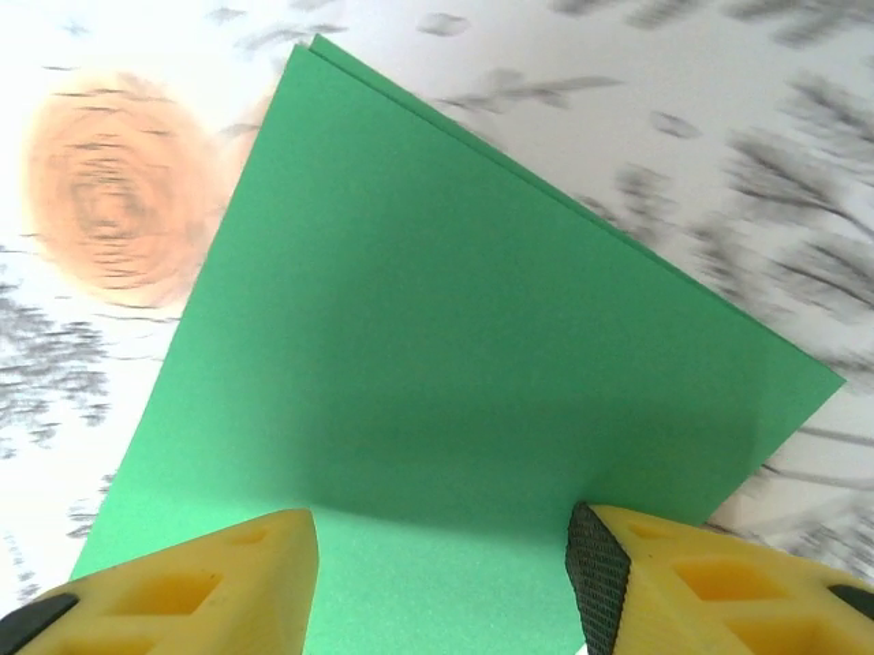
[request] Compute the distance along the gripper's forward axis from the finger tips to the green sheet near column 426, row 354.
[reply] 0.4 in
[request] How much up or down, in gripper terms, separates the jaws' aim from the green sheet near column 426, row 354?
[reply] up by 1.2 in
